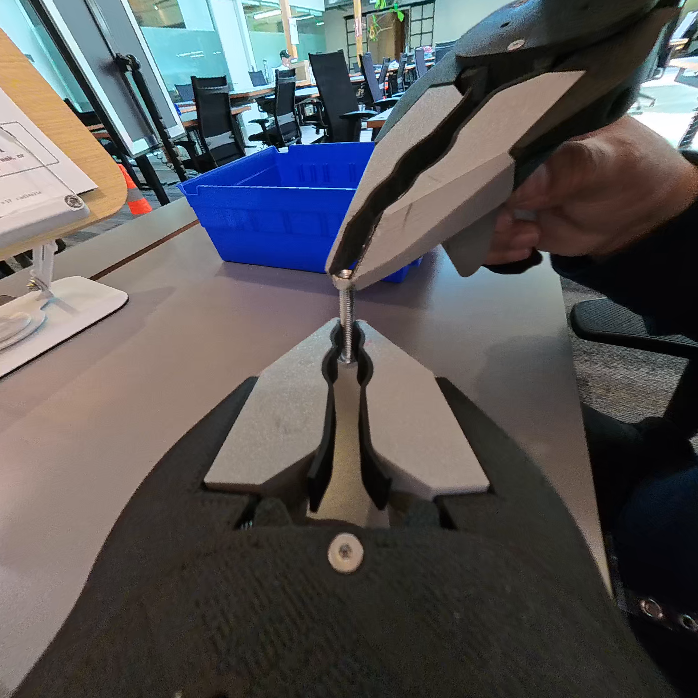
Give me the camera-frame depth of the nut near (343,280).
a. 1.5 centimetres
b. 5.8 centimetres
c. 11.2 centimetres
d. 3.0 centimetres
c. 11.2 centimetres
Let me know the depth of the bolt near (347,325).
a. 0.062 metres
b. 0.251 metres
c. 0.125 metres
c. 0.125 metres
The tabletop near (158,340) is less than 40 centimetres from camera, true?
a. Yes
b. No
a. Yes
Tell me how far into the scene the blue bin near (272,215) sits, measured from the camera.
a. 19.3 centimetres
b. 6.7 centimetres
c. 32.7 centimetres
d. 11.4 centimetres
c. 32.7 centimetres
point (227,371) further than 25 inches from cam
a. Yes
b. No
b. No
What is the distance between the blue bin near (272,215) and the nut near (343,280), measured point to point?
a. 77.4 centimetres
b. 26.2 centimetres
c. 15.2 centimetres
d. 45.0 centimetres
b. 26.2 centimetres
